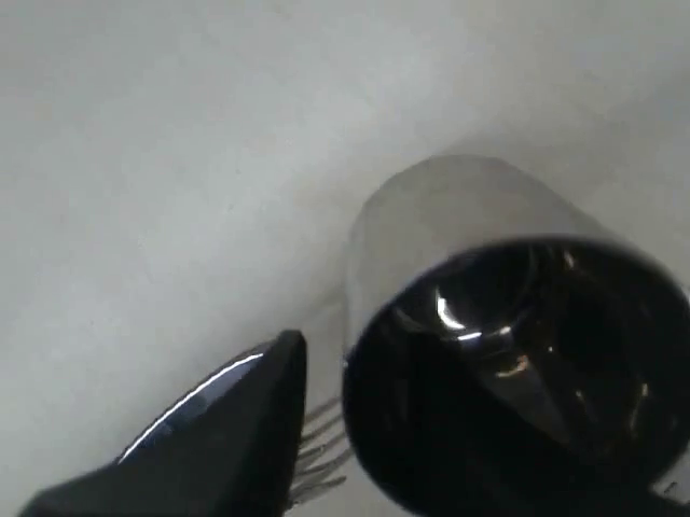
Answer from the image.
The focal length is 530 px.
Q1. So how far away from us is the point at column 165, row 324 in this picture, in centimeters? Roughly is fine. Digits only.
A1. 18

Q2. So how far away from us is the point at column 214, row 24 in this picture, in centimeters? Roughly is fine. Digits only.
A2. 17

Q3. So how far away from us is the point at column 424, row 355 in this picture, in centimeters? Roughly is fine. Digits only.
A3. 10

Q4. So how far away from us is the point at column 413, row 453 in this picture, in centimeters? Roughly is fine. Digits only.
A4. 11

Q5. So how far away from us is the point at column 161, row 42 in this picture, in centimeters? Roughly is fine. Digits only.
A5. 17

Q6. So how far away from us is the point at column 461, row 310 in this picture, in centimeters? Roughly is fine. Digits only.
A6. 16

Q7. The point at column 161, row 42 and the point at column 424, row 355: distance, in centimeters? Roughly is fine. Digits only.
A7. 13

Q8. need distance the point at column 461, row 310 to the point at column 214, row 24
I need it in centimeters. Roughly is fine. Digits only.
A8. 12

